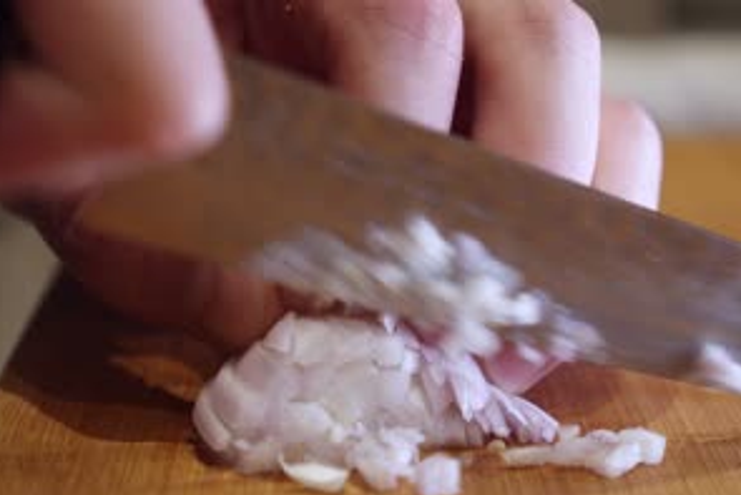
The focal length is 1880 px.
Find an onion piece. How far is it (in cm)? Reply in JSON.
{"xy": [315, 476], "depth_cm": 29.7}
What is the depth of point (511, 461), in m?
0.30
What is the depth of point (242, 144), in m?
0.27
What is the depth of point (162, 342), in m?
0.34
